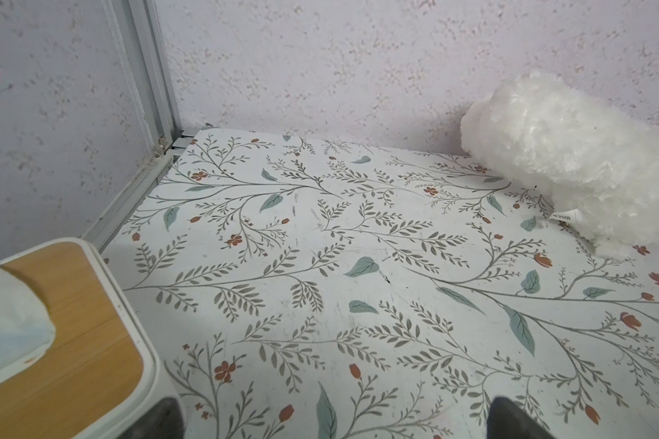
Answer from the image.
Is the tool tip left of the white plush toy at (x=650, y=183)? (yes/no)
yes
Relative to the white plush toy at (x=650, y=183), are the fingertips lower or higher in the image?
lower
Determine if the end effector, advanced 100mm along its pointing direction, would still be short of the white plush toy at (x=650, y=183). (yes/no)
yes
